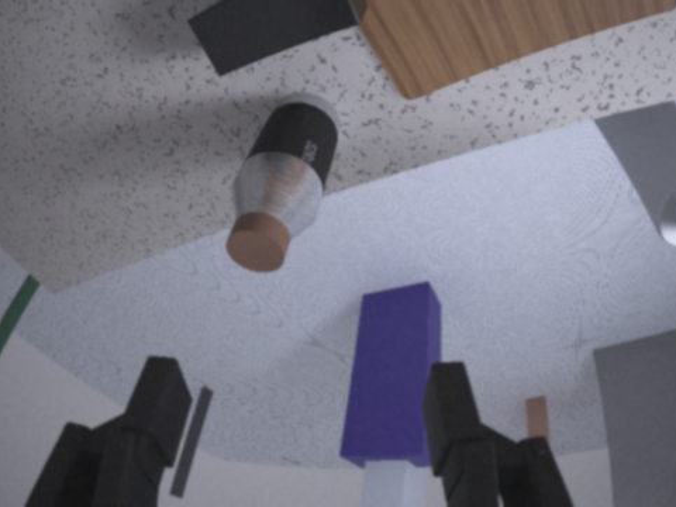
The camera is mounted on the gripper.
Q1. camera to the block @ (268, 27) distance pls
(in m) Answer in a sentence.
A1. Measured from the camera, the block @ (268, 27) is 0.183 m away.

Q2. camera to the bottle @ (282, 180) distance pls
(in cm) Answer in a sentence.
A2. From the viewpoint of this photo, the bottle @ (282, 180) is 20.1 cm away.

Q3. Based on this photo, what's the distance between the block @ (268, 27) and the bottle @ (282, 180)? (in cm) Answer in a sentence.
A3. The block @ (268, 27) and the bottle @ (282, 180) sit about 8.0 cm from each other.

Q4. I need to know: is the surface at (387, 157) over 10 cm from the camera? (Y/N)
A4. Y

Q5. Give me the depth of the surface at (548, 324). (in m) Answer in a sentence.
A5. From where the picture was taken, the surface at (548, 324) is about 1.776 m away.

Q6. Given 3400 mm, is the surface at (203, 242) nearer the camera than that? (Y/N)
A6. Y

